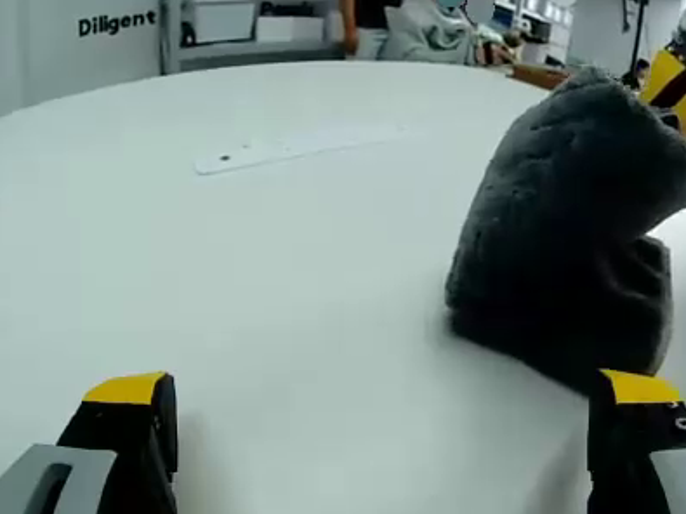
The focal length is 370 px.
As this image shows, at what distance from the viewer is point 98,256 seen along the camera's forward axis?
0.204 meters

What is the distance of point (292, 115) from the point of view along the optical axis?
46.1cm

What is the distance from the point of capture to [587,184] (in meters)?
0.112

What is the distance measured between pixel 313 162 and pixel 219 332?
211 mm

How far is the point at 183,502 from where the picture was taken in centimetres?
10.2

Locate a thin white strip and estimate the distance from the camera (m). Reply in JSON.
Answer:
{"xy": [296, 144], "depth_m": 0.368}

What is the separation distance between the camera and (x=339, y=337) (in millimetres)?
173

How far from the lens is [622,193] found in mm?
105

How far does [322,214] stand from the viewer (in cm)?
26.1

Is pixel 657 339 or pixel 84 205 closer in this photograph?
pixel 657 339

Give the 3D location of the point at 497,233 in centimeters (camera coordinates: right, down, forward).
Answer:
(6.4, -0.9, 14.4)

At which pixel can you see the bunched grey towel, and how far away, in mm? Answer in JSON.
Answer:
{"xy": [573, 235], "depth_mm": 123}

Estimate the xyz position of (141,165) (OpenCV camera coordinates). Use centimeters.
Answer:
(-19.9, -8.3, 31.5)

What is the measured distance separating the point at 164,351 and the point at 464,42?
161.7 cm

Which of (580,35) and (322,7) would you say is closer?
(322,7)

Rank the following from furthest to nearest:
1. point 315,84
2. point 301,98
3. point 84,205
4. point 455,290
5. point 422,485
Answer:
point 315,84 > point 301,98 > point 84,205 > point 455,290 > point 422,485

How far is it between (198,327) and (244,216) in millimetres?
104

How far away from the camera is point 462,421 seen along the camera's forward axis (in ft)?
0.448

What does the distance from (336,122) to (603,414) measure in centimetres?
43.3
